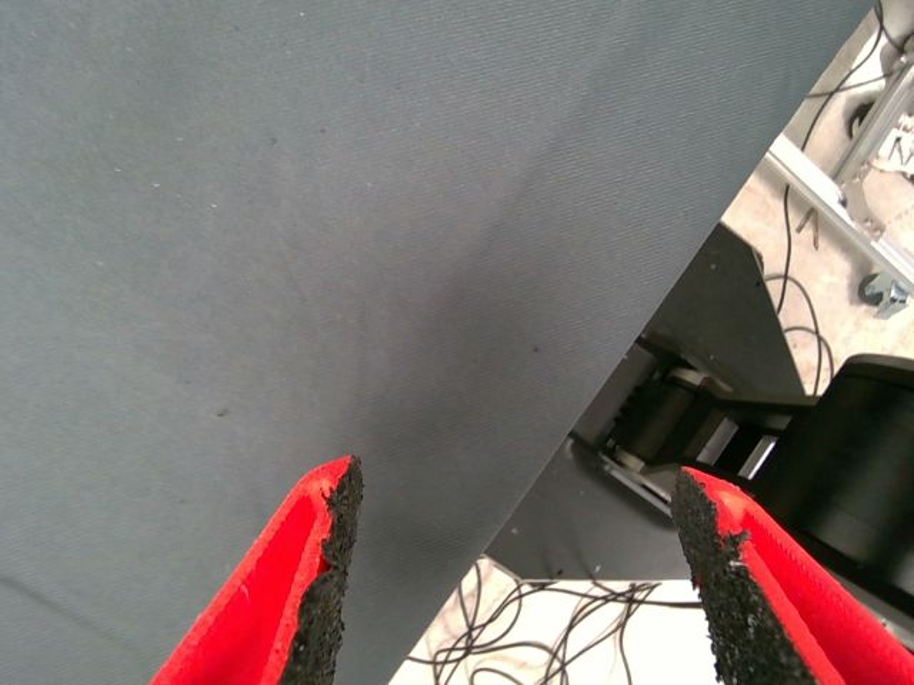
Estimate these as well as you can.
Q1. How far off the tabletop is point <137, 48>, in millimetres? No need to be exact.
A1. roughly 0 mm

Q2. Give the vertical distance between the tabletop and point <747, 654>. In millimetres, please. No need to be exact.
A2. roughly 104 mm

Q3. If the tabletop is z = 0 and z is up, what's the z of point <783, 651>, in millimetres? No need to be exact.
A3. roughly 111 mm

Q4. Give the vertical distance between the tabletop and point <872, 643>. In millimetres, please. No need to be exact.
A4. roughly 114 mm

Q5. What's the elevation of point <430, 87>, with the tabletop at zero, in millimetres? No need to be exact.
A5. roughly 0 mm

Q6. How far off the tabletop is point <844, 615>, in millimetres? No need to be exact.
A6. roughly 111 mm

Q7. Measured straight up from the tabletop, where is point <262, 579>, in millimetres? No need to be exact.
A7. roughly 94 mm

